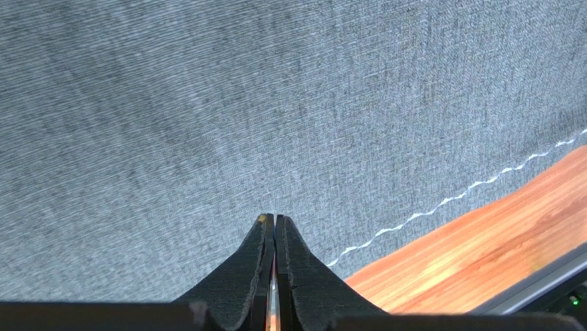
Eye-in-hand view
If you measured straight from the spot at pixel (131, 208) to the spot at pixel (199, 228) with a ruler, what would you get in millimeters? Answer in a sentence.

A straight line from the spot at pixel (131, 208) to the spot at pixel (199, 228) would be 33 millimeters long.

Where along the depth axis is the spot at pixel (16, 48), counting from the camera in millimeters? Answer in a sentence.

The range from the camera to the spot at pixel (16, 48) is 125 millimeters.

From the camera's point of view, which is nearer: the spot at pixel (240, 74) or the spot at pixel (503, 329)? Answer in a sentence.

In the depth comparison of the spot at pixel (240, 74) and the spot at pixel (503, 329), the closer one is the spot at pixel (503, 329).

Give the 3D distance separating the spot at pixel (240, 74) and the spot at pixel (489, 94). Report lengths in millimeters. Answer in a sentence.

The estimated distance from the spot at pixel (489, 94) to the spot at pixel (240, 74) is 145 millimeters.

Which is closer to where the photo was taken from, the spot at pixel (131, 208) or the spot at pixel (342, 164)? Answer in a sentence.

Looking at the spot at pixel (131, 208) and the spot at pixel (342, 164), what sits nearer the lens is the spot at pixel (131, 208).

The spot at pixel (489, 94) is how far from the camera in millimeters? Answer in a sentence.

The distance between the camera and the spot at pixel (489, 94) comes out to 236 millimeters.

